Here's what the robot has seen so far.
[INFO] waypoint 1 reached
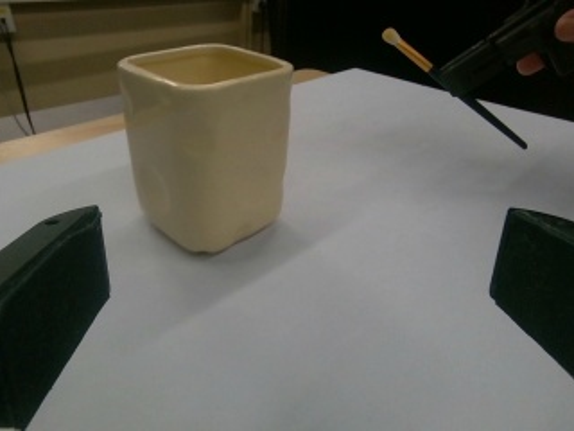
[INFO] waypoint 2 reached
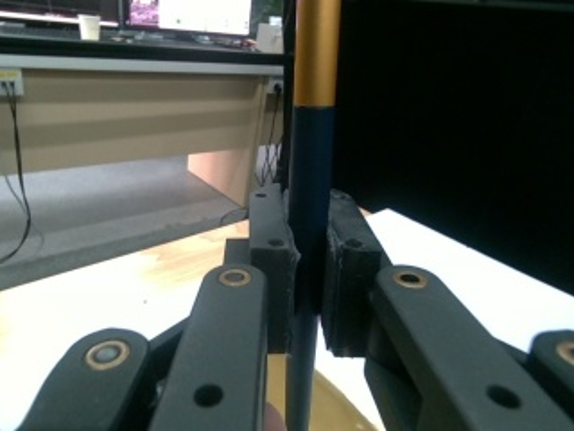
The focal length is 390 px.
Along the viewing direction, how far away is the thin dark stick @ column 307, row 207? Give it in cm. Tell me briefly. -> 8.9 centimetres or so.
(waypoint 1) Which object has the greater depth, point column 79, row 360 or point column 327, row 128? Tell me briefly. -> Point column 327, row 128, I'd say.
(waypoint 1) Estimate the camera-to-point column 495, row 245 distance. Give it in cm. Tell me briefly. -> The camera is 28.8 centimetres from point column 495, row 245.
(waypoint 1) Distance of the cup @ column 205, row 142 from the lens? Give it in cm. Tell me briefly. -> Approximately 20.0 centimetres.
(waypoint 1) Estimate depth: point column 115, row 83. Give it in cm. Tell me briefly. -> Depth: 155.4 centimetres.
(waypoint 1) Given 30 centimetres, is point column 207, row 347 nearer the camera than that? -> Yes.
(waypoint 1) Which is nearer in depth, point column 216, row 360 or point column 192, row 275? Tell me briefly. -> It's point column 216, row 360.
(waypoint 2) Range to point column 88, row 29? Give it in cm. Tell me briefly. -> Roughly 138.6 centimetres from the viewpoint.
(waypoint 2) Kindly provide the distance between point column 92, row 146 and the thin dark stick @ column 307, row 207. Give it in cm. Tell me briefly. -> About 154.9 centimetres, straight-line.
